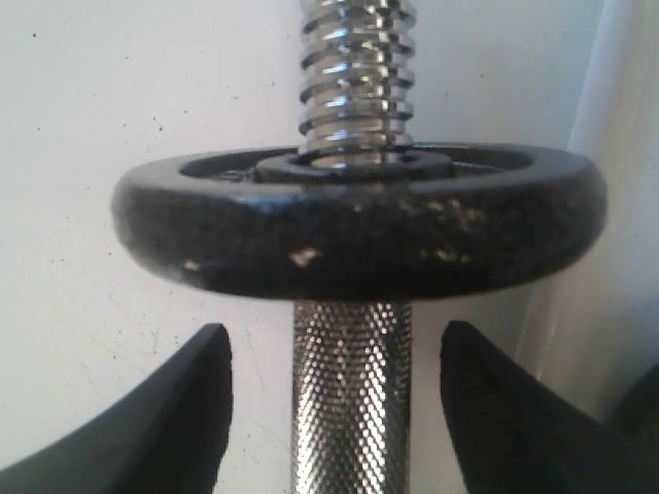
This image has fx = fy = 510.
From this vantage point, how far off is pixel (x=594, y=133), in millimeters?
129 mm.
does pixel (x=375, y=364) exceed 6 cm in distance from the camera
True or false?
True.
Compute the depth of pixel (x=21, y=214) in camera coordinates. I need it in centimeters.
18.2 cm.
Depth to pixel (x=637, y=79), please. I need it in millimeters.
127 mm.
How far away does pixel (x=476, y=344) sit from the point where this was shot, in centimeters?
10.1 cm.
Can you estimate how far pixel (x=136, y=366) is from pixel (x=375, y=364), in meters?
0.106 m.
